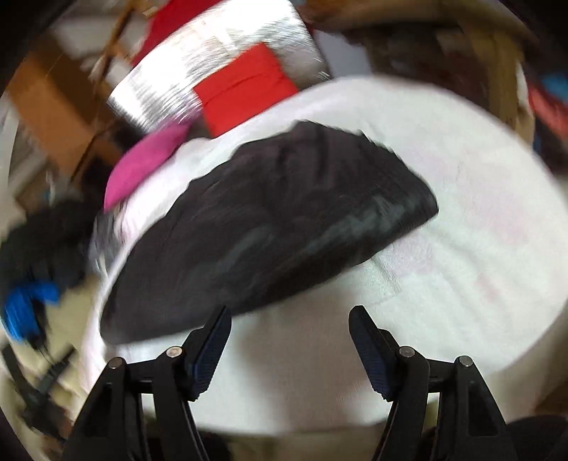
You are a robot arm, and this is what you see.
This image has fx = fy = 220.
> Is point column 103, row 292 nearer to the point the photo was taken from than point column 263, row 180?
nope
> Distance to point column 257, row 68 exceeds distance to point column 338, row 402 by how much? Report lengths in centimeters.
53.7 cm
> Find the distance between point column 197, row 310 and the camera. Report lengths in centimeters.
19.7 cm
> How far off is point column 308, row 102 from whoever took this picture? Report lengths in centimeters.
47.9 cm
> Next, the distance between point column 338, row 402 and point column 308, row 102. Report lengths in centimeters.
61.1 cm
